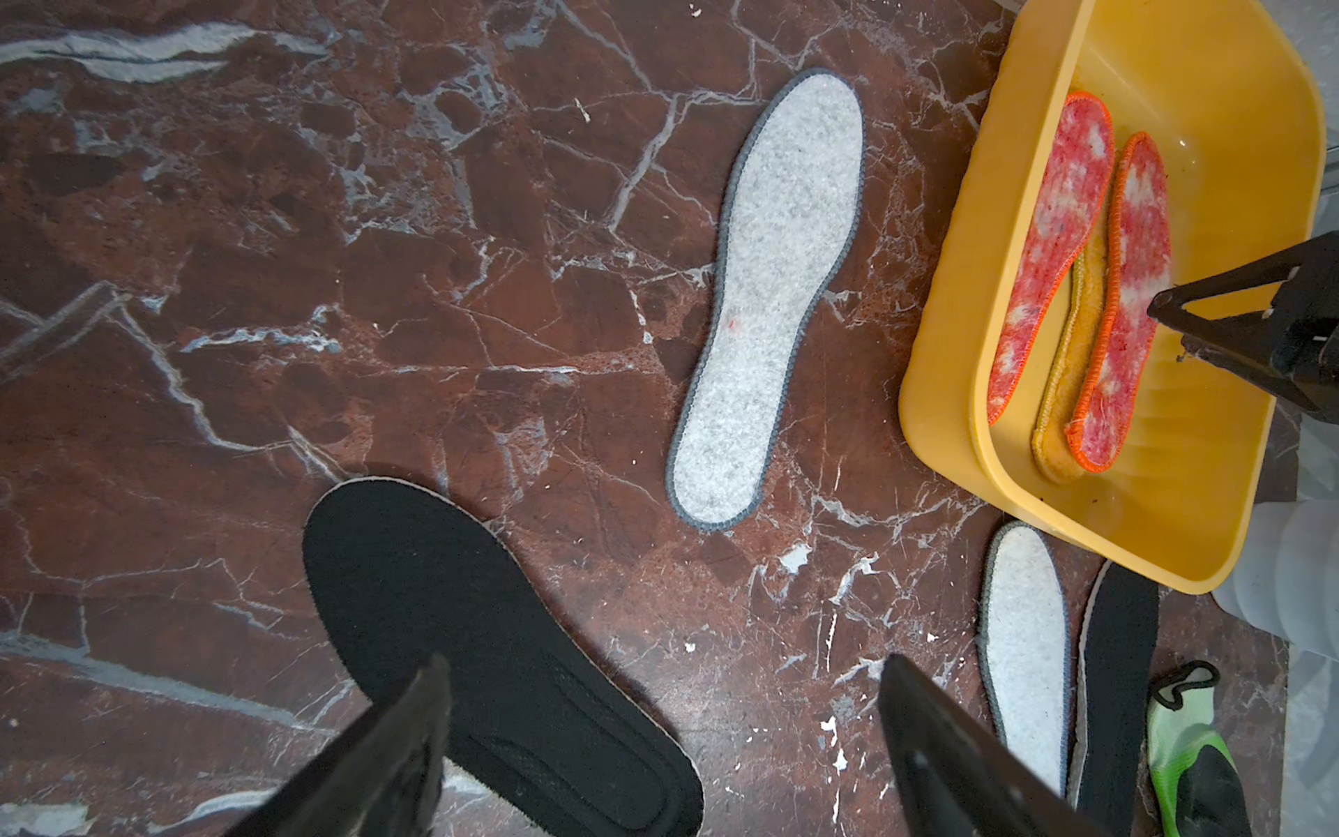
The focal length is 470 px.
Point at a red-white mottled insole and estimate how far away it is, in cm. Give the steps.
Pixel: (1076, 178)
Edges: (1014, 390), (1099, 99)
Size in the image = √((1099 - 1014)² + (390 - 99)²) = 303 px
Actual size ≈ 20.6 cm
Depth = focal length · actual size / size in the image = 470 · 20.6 / 303 = 32.0 cm
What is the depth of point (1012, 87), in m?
0.289
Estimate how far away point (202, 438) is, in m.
0.191
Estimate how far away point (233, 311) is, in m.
0.194
